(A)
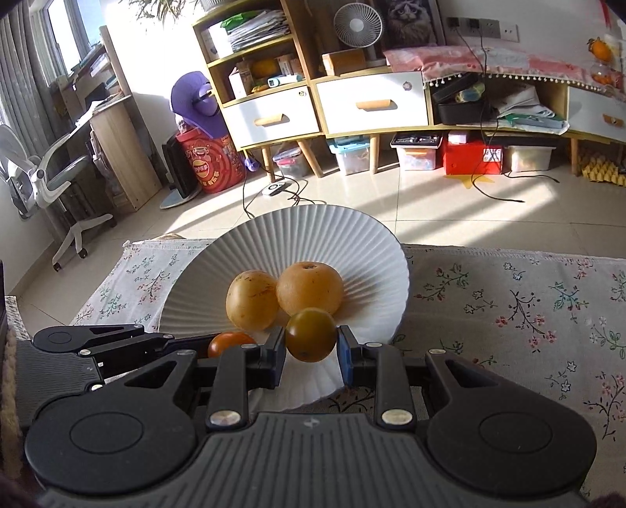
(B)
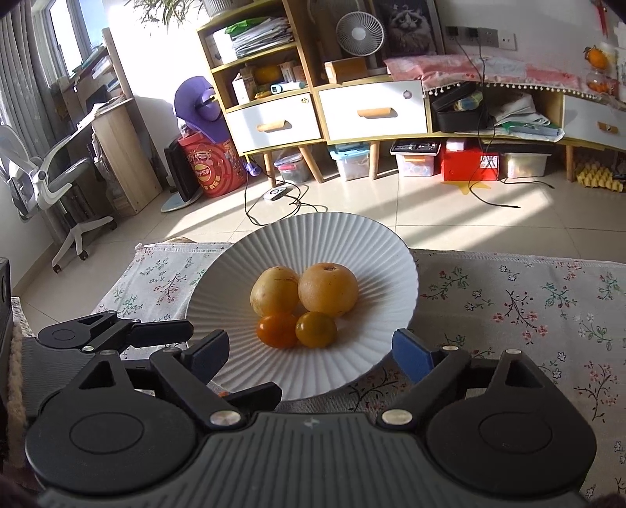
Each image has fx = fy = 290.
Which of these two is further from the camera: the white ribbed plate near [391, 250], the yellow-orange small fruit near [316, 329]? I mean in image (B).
the white ribbed plate

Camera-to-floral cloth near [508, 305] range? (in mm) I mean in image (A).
192 mm

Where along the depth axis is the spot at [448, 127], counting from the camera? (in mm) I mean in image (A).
824 mm

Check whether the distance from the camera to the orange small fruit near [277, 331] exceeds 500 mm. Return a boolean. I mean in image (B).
false

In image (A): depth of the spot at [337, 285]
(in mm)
207 mm

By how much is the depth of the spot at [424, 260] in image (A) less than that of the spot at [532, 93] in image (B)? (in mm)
427 mm

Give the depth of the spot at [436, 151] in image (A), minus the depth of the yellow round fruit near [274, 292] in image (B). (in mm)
724 mm

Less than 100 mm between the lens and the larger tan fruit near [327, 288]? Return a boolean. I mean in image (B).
false

